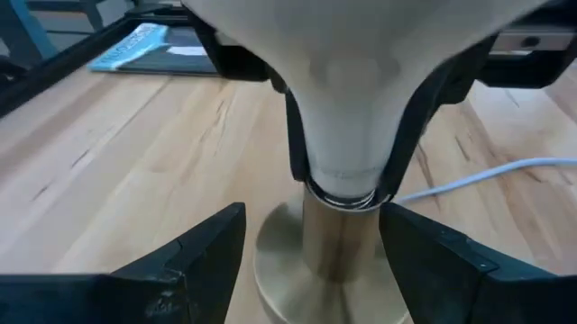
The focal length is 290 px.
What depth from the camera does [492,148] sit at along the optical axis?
257 mm

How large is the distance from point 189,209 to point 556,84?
41.8 centimetres

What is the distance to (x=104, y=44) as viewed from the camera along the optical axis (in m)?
0.428

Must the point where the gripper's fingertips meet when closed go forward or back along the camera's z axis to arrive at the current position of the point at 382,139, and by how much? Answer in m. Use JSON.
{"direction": "back", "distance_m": 0.021}

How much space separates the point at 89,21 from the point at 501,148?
8.609ft

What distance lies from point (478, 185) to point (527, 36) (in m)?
0.133

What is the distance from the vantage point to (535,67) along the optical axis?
14.4 centimetres

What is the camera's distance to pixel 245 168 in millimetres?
244

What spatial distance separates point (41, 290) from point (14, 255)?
0.219 m

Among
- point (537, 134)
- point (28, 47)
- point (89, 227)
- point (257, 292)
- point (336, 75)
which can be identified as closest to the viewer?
point (336, 75)

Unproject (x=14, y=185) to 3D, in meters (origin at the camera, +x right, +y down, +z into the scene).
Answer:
(-0.225, 0.017, 0.235)

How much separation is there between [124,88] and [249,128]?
180mm

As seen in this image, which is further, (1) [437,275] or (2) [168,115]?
(2) [168,115]

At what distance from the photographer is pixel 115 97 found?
33.3 cm

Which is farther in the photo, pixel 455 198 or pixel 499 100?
pixel 499 100

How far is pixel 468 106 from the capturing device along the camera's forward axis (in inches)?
11.99

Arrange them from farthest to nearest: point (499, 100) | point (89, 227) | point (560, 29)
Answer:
point (499, 100)
point (89, 227)
point (560, 29)

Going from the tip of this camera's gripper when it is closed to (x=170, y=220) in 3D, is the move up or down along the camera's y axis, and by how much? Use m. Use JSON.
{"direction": "down", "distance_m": 0.021}

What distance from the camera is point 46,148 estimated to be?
270 millimetres

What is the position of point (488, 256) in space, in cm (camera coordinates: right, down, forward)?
(4.4, 2.1, 6.5)

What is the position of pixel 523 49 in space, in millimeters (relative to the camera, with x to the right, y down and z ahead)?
(103, -51, 128)

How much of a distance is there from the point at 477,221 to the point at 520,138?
121mm

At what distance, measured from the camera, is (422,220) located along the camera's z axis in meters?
0.086

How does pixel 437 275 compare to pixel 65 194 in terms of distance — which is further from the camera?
pixel 65 194

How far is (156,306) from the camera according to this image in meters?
0.049

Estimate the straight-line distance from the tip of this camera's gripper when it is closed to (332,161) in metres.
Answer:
0.025

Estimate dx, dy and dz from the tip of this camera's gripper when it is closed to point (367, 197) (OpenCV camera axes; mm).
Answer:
(19, -7, 1)
